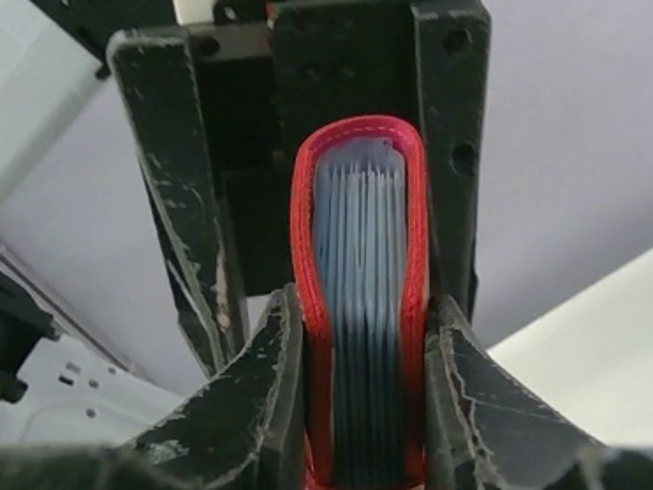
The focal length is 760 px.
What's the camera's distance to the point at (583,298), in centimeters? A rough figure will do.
69 cm or so.
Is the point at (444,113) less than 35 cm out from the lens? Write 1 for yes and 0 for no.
1
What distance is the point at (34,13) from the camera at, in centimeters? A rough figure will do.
About 29 cm from the camera.
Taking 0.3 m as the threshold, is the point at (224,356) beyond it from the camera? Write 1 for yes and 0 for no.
0
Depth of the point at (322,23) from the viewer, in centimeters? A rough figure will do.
That's 21 cm.
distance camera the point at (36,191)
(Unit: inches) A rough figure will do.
28 in, roughly.
